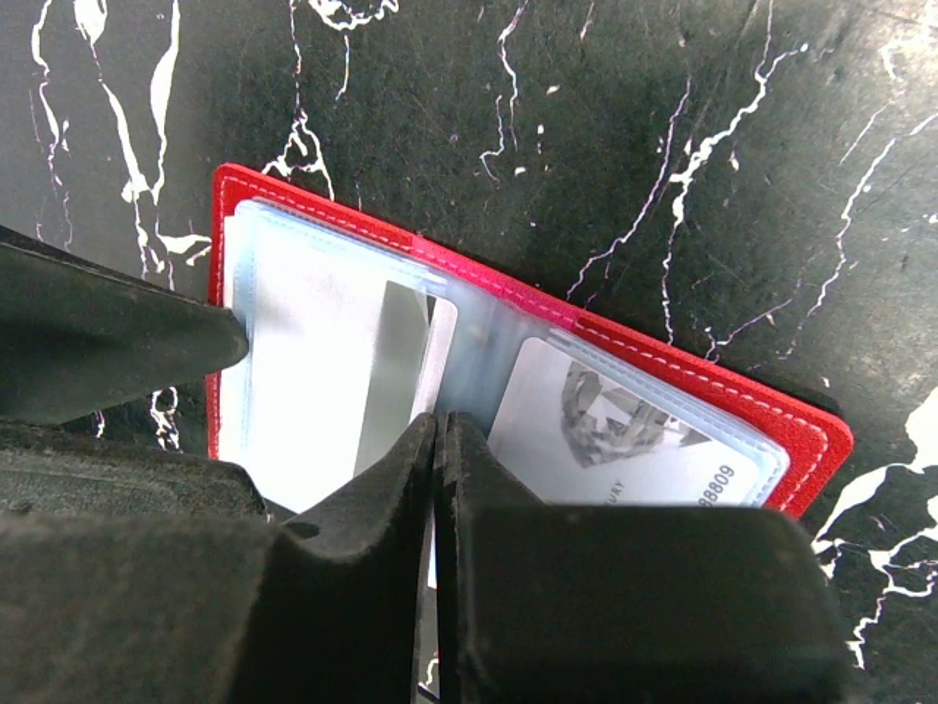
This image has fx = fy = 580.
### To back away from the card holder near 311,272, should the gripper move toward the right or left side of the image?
Right.

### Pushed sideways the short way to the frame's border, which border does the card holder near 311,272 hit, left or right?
Left.

